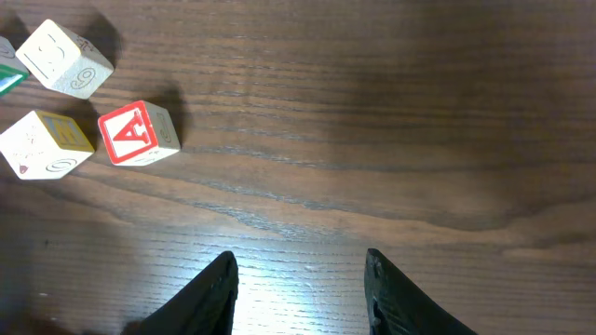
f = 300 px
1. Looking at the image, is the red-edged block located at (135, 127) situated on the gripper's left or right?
left
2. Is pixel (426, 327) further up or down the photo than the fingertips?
down
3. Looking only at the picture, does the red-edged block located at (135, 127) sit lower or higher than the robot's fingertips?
higher
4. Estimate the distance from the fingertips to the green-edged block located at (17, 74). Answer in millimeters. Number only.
234
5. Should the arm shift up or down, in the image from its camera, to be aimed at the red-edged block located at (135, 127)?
up
